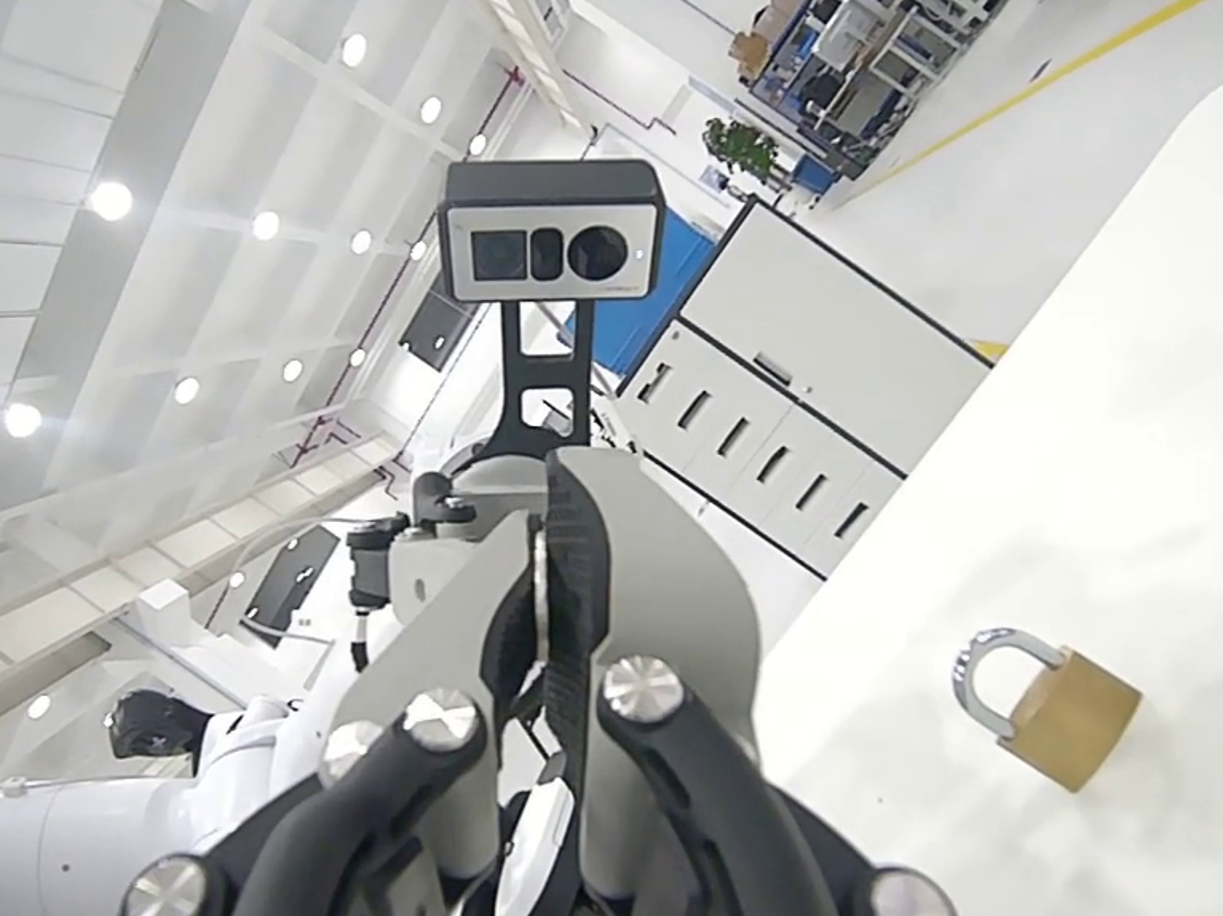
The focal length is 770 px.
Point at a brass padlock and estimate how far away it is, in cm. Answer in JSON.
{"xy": [1067, 722], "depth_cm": 26.1}
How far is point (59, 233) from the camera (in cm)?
359.1
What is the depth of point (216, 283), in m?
4.858
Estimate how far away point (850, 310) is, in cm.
213.9
